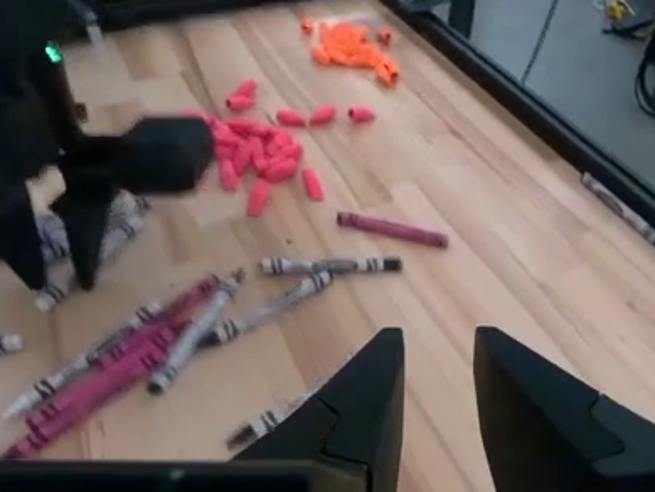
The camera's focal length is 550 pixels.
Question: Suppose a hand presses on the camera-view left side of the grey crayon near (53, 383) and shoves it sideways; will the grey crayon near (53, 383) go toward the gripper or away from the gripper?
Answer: toward the gripper

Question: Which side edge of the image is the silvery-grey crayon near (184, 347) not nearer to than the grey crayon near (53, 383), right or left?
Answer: left

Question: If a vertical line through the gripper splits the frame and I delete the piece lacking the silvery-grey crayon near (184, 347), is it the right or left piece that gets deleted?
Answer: right

